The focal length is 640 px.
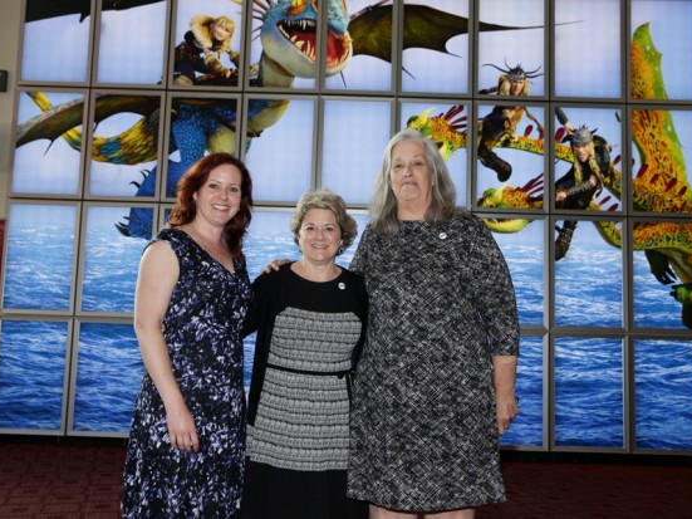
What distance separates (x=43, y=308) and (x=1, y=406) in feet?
3.16

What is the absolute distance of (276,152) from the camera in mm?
6191

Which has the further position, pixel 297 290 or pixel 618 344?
pixel 618 344

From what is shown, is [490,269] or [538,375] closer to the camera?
[490,269]

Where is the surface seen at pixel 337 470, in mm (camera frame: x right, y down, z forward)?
(-29, 703, 2129)

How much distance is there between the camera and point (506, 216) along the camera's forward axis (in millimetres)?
6082

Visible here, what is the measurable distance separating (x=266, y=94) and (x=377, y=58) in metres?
1.14

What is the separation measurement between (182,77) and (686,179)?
4.98m

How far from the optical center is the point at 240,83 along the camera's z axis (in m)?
6.18

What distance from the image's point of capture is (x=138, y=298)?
6.23ft

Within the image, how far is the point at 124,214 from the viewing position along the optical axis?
6.14 m

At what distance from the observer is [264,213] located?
6.13 meters

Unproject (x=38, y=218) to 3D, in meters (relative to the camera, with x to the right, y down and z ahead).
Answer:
(-2.94, -0.40, 6.12)

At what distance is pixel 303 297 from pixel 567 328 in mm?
4428

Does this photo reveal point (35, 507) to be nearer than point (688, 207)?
Yes

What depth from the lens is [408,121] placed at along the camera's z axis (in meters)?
6.19

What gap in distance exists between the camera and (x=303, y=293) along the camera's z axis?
7.14 ft

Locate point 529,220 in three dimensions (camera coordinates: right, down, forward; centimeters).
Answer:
(175, -37, 608)

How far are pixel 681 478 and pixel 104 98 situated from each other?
6206mm

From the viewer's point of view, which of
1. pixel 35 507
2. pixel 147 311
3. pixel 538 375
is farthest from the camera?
pixel 538 375

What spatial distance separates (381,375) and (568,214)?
177 inches

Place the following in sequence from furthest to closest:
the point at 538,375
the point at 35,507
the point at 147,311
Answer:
the point at 538,375 → the point at 35,507 → the point at 147,311

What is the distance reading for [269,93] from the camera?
6.20 meters
